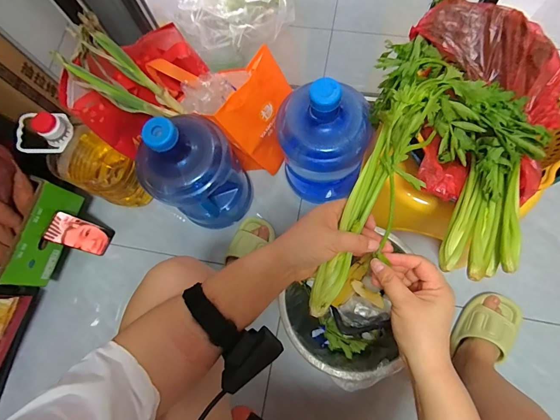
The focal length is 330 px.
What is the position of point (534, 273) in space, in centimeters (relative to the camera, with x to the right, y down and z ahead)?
(67.8, 16.9, 84.0)

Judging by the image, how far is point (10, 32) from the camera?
0.668m

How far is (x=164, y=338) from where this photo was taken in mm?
324

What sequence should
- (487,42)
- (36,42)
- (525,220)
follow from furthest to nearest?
1. (525,220)
2. (36,42)
3. (487,42)

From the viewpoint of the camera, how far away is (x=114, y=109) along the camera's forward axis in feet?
2.330

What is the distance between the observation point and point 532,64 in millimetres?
453

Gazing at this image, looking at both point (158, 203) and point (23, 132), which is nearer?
point (23, 132)

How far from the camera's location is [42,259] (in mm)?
835

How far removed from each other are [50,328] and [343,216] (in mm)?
957

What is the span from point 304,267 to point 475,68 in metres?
0.402

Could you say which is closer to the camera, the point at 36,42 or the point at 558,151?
the point at 558,151

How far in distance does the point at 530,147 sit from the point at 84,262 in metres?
1.065

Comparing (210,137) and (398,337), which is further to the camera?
(210,137)

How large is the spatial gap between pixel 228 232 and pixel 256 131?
1.098 feet

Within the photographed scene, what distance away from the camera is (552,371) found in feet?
2.417

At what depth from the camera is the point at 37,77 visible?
0.726 metres

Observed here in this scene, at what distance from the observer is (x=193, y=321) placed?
33.3 cm

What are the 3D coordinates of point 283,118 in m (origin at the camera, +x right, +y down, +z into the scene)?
(0.009, -0.194, 0.692)

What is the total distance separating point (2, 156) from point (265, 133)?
1.970 ft

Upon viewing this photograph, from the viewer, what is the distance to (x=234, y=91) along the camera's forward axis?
710mm

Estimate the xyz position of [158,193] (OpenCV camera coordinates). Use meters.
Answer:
(-0.263, -0.037, 0.727)

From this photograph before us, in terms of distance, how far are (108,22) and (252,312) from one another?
2.709 ft

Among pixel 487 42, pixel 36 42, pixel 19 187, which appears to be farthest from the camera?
pixel 19 187
